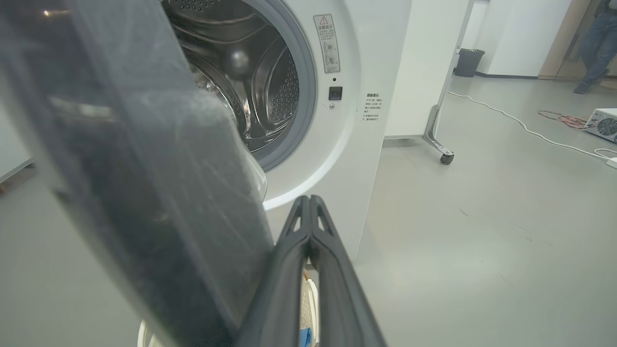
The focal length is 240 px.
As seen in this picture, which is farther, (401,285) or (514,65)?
(514,65)

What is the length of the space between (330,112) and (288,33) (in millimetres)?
136

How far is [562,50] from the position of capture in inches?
94.92

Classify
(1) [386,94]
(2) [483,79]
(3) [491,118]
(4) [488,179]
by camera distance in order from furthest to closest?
1. (2) [483,79]
2. (3) [491,118]
3. (4) [488,179]
4. (1) [386,94]

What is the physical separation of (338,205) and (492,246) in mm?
558

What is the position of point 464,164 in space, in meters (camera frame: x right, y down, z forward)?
(0.738, -0.019, 1.095)

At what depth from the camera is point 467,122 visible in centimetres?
151.2

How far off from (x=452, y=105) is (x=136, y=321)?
2.13 m

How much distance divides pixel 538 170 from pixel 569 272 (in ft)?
1.99

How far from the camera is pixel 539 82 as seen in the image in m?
2.54

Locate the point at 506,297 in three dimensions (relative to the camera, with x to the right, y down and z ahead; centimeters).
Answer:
(50.0, 32.2, 56.9)

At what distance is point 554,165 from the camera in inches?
42.80

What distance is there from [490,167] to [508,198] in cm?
22.5

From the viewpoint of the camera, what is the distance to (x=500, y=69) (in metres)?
2.76

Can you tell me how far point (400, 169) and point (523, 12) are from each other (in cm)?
292.2

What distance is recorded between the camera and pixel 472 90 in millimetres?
2230

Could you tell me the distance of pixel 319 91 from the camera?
38.1cm

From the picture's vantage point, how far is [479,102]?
1895mm

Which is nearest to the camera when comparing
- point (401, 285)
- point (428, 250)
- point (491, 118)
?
point (401, 285)

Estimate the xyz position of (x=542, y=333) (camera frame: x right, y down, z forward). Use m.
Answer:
(0.530, 0.369, 0.495)

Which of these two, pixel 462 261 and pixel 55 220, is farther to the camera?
pixel 55 220

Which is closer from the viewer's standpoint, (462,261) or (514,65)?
(462,261)

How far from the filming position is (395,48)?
1.114 ft
